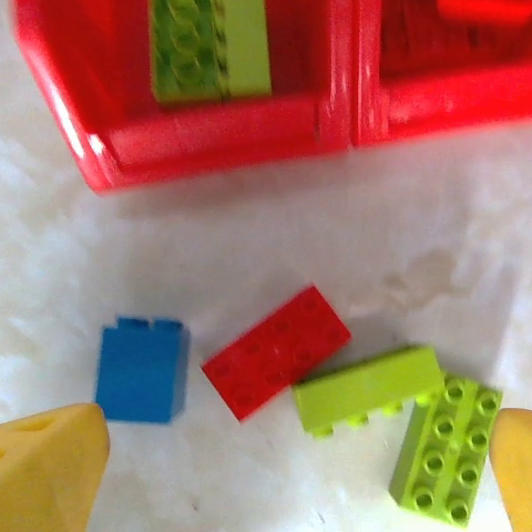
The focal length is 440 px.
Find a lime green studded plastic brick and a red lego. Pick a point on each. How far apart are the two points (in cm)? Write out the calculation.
Lime green studded plastic brick: pixel (405, 374), depth ≈ 18.6 cm
Red lego: pixel (304, 333), depth ≈ 19.7 cm
Difference across the image ≈ 4.6 cm
Depth difference = 19.7 − 18.6 = 1.1 cm
Distance = √(difference across the image² + depth difference²) = √(4.6² + 1.1²) = 4.7 cm
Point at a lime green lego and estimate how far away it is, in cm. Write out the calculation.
Pixel: (207, 43)
Edge pixels: (150, 51), (267, 49)
Span in pixels = √((267 − 150)² + (51 − 49)²) = 117 px
Actual span ≈ 5.7 cm
Depth = focal length × actual span ÷ span in pixels = 440 × 5.7 ÷ 117 = 21.4 cm
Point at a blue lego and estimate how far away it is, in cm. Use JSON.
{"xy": [143, 354], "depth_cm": 18.2}
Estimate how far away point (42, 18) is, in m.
0.152
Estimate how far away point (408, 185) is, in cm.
23.2
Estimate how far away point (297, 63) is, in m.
0.226
